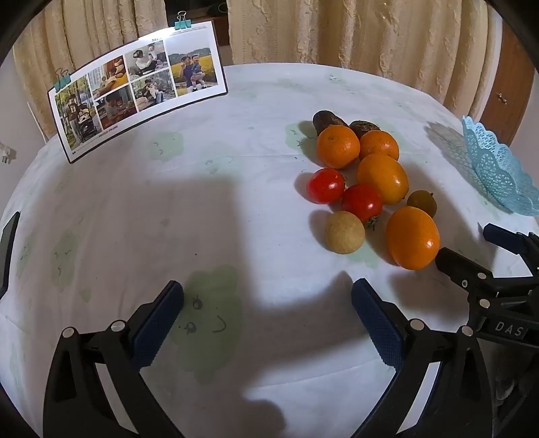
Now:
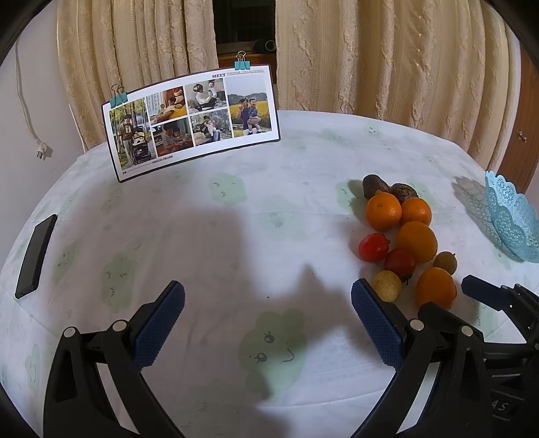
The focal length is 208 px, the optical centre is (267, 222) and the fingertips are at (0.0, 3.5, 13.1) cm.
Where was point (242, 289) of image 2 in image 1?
[171, 248]
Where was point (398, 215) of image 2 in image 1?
[356, 149]
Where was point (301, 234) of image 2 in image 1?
[239, 178]
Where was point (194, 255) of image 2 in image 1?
[127, 217]
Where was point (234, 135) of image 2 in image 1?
[178, 94]
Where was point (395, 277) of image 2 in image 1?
[355, 219]
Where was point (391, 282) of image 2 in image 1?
[349, 225]
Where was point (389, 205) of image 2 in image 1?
[343, 137]
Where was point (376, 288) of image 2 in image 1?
[329, 234]
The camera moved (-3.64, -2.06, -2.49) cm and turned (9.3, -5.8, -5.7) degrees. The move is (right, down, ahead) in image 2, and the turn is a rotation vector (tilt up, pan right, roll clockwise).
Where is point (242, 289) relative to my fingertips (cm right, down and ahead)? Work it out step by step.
Same point in image 1: (171, 248)
Lens distortion: too large to triangulate
Estimated depth ≈ 15.7 cm
Right of the camera ≈ -2.0 cm
Down from the camera ≈ 5.3 cm
Offset = (right, down, depth) - fingertips = (-2.0, 5.3, 15.7) - (0.0, 3.5, 13.1) = (-2.0, 1.8, 2.6) cm
Between the fingers? no
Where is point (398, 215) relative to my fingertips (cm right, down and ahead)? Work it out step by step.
Same point in image 1: (356, 149)
Lens distortion: too large to triangulate
Estimated depth ≈ 17.8 cm
Right of the camera ≈ 13.2 cm
Down from the camera ≈ -0.7 cm
Offset = (right, down, depth) - fingertips = (13.2, -0.7, 17.8) - (0.0, 3.5, 13.1) = (13.2, -4.2, 4.7) cm
Between the fingers? no
